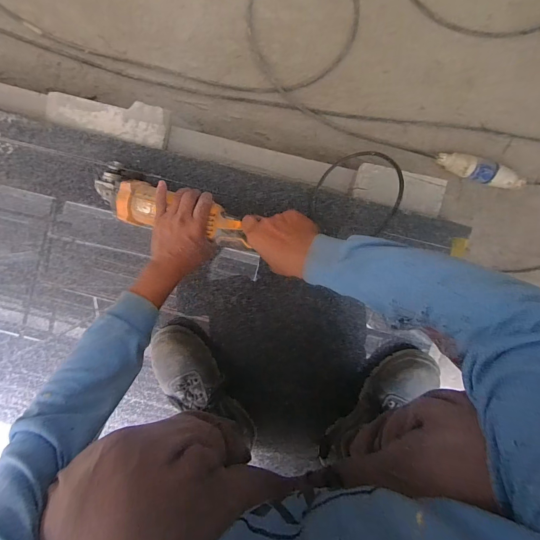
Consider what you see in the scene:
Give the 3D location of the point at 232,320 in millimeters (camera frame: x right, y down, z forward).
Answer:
(-78, 102, 617)

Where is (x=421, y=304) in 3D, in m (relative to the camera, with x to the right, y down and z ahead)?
(0.146, 0.034, 0.304)

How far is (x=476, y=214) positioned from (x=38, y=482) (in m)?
0.930

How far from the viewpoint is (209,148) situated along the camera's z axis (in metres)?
0.606

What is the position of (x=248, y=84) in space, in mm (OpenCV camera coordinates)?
(-51, -438, 720)

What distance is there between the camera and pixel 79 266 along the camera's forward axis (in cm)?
60.4

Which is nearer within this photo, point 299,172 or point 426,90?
point 299,172

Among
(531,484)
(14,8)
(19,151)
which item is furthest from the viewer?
(14,8)

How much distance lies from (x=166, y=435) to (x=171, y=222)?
0.944ft

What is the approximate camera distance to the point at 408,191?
1.966 feet

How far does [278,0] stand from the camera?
69.1cm

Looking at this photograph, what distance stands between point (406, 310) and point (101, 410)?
0.339 meters

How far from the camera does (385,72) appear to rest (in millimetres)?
719

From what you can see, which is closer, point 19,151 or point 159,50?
point 19,151

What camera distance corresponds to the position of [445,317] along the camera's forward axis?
11.49 inches

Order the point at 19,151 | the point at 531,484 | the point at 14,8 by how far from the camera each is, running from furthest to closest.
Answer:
the point at 14,8 > the point at 19,151 > the point at 531,484

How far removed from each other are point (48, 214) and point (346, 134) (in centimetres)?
67.3

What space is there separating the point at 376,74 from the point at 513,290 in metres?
0.650

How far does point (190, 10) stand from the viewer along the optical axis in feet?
2.303

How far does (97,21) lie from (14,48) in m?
0.217

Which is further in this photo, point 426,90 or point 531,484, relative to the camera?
point 426,90

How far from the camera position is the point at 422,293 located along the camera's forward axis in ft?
0.995

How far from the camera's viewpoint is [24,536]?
0.606 feet
